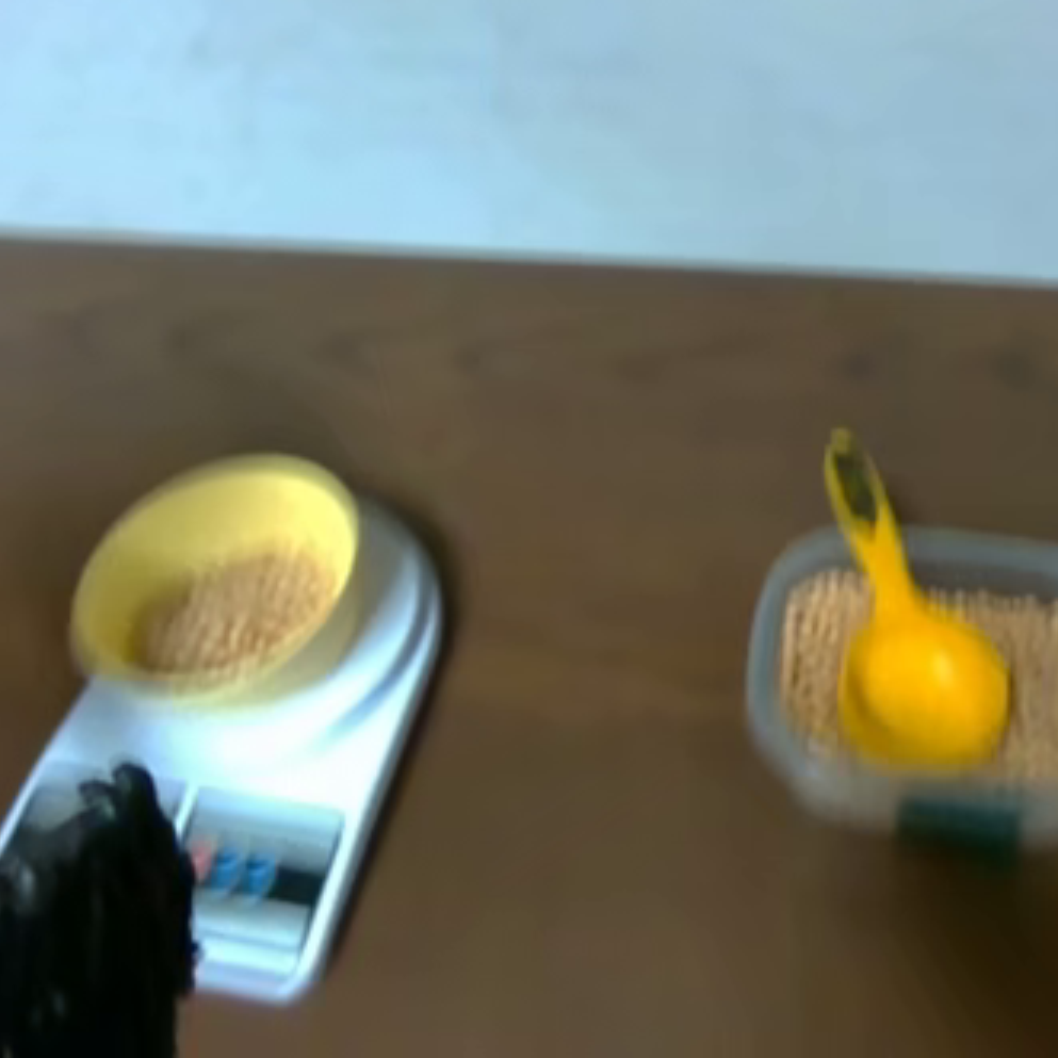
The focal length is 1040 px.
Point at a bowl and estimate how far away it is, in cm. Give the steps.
Pixel: (254, 503)
Endpoints: (81, 580), (346, 580)
Size in pixels = 346 − 81 = 265 px
Real size ≈ 11.0 cm
Distance from the camera = focal length × real size / size in pixels = 1040 × 11.0 / 265 = 43.2 cm
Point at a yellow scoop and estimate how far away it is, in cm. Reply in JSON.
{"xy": [922, 676], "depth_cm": 40.9}
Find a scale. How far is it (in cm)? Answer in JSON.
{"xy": [276, 768], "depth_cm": 44.4}
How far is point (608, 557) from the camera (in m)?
0.54
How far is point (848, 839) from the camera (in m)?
0.43
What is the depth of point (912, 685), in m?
0.41
